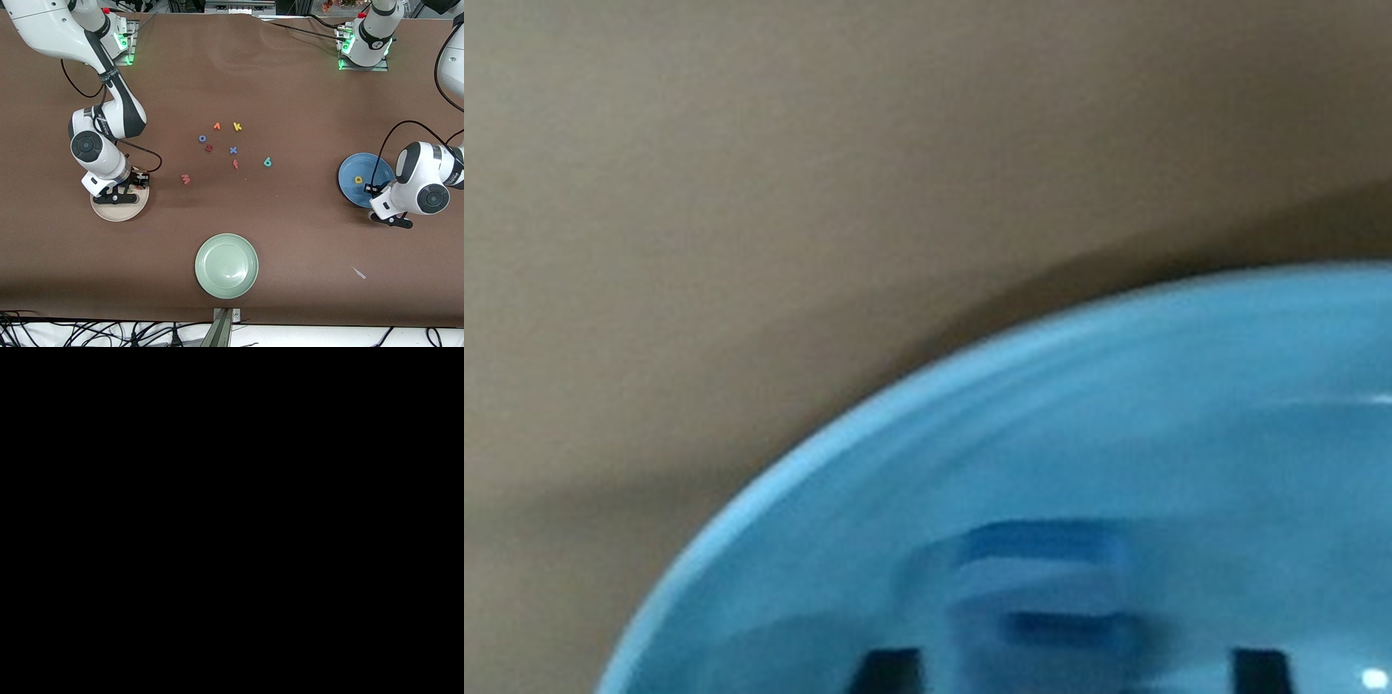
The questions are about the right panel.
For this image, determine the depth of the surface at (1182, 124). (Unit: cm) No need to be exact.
I'd estimate 14 centimeters.
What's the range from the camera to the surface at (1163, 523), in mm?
162 millimeters, roughly.
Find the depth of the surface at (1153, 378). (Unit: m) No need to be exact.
Around 0.15 meters.
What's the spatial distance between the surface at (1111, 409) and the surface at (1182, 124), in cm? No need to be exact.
I'd say 4 centimeters.
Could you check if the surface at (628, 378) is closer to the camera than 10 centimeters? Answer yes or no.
No
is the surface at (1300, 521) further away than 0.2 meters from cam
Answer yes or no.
No
